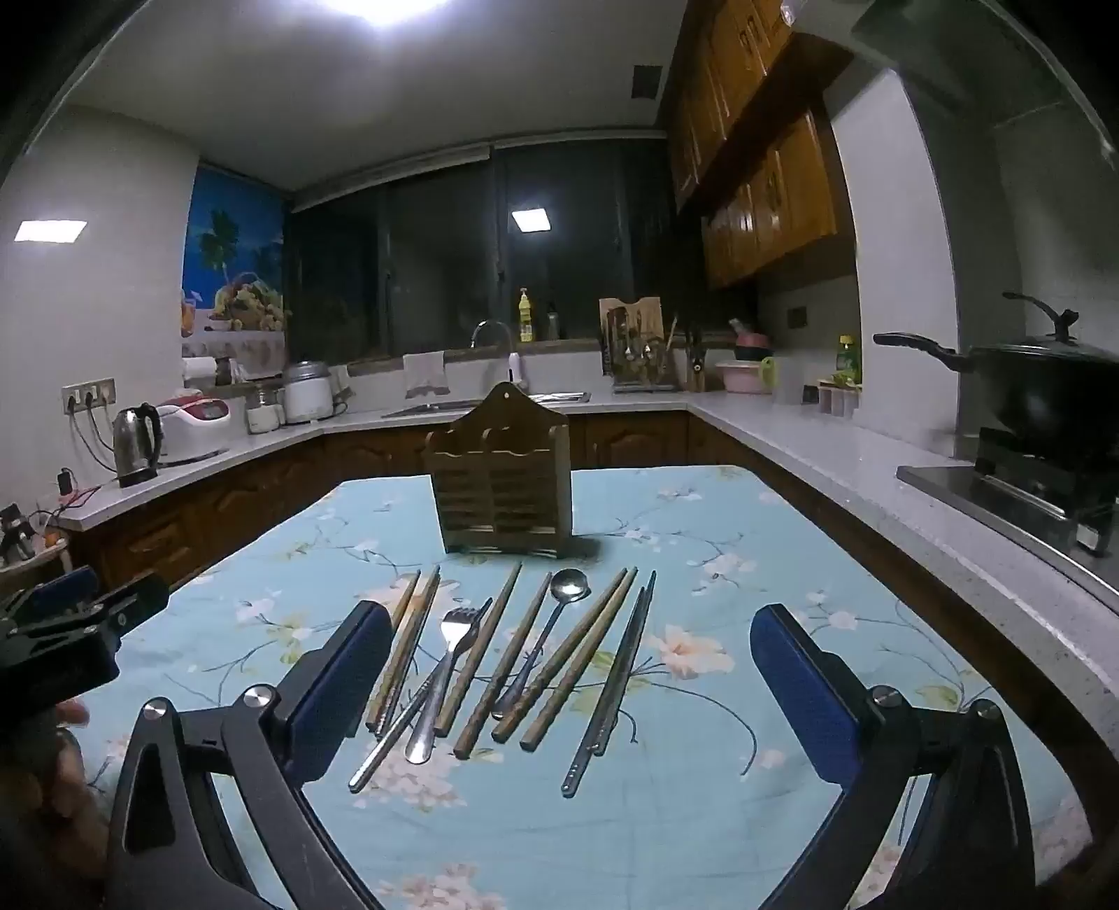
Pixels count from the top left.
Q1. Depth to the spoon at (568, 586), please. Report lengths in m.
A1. 0.390 metres

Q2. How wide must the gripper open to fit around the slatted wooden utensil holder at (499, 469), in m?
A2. 0.156 metres

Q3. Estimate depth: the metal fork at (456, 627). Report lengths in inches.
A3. 13.0 inches

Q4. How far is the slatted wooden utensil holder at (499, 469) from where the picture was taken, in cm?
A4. 44.2 centimetres

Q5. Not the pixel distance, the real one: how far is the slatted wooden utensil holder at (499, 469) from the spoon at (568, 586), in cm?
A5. 14.0 centimetres

